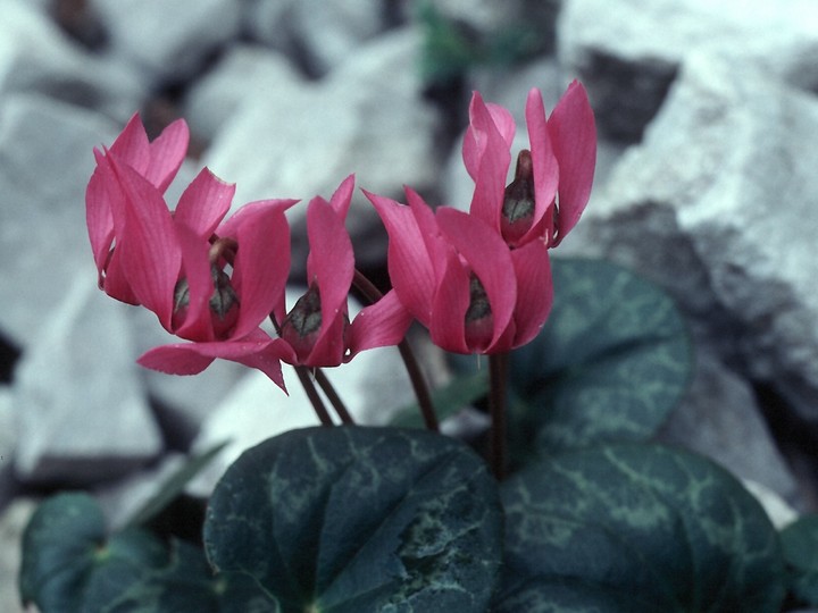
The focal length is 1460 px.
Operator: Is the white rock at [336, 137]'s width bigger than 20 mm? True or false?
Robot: True
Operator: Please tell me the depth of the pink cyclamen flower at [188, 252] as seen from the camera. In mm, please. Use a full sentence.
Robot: The pink cyclamen flower at [188, 252] has a depth from the camera of 143 mm.
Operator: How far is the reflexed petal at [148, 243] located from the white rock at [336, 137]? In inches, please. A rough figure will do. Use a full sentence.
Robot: The straight-line distance between the reflexed petal at [148, 243] and the white rock at [336, 137] is 8 in.
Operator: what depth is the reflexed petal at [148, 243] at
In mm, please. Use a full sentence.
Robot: The reflexed petal at [148, 243] lies at roughly 148 mm from the camera.
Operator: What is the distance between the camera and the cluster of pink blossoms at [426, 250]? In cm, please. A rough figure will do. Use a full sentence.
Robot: The distance from the camera to the cluster of pink blossoms at [426, 250] is 15 cm.
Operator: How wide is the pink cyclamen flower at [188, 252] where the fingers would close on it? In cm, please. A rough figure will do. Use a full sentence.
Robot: The true width of the pink cyclamen flower at [188, 252] is 2 cm.
